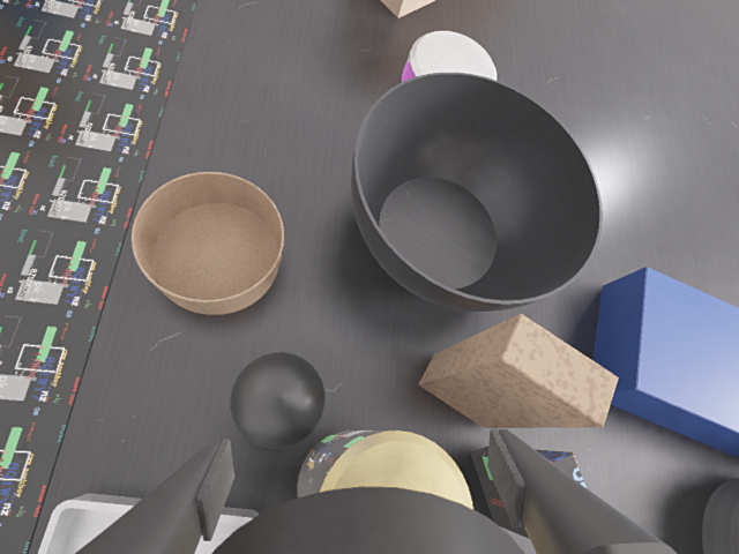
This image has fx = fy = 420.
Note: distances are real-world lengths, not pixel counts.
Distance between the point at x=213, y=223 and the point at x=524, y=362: 23.7 cm
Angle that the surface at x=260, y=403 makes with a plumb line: 67°
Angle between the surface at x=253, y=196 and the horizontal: 87°
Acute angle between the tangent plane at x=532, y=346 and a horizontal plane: 0°
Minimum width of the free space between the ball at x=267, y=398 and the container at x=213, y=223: 4.0 cm
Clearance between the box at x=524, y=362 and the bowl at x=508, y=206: 1.6 cm
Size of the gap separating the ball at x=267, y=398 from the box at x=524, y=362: 7.3 cm
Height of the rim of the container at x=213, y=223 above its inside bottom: 3.6 cm
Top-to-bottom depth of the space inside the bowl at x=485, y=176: 8.2 cm
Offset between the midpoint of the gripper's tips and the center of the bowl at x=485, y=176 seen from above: 19.0 cm
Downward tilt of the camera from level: 66°
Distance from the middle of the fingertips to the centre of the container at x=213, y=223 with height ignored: 15.0 cm
